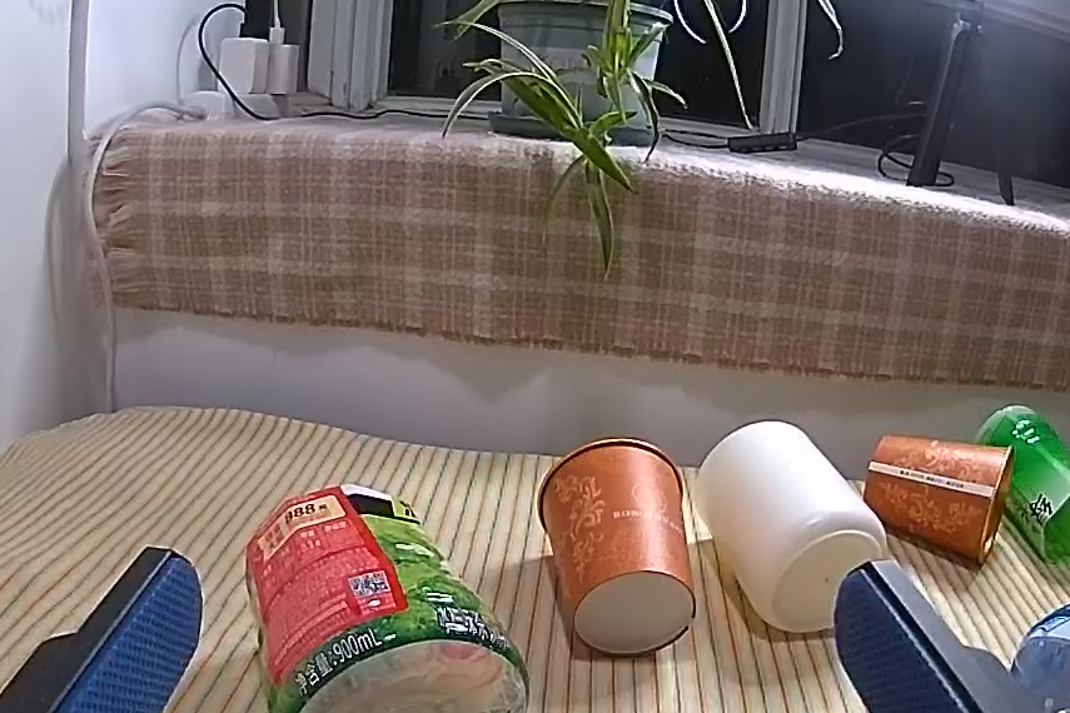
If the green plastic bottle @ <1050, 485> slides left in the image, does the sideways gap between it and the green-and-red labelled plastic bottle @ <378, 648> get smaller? yes
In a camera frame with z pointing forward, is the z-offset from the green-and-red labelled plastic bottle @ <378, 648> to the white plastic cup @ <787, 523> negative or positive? positive
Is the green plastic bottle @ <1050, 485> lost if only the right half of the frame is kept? no
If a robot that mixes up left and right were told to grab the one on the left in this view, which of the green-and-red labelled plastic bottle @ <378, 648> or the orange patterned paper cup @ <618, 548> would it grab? the orange patterned paper cup
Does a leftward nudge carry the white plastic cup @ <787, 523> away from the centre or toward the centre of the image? toward the centre
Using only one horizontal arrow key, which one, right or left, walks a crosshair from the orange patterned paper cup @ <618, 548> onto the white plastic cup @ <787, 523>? right
